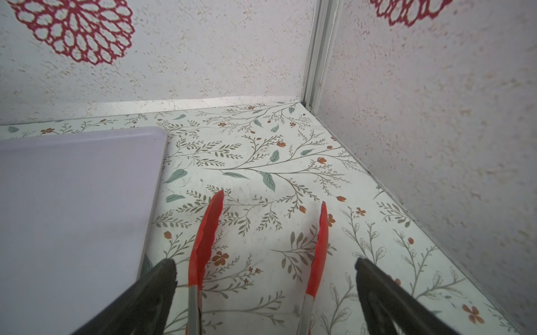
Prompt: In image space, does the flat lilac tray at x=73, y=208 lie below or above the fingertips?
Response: The flat lilac tray at x=73, y=208 appears above the fingertips in the picture.

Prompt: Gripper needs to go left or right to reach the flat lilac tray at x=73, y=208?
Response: Left, as far as I can tell.

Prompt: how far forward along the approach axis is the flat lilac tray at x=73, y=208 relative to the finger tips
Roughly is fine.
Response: About 11 centimeters.

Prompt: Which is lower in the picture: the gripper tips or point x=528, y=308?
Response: In the picture, point x=528, y=308 appears lower than the gripper tips.

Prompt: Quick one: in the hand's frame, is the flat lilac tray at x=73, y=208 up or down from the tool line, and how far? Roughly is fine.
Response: Shift 5 centimeters down.

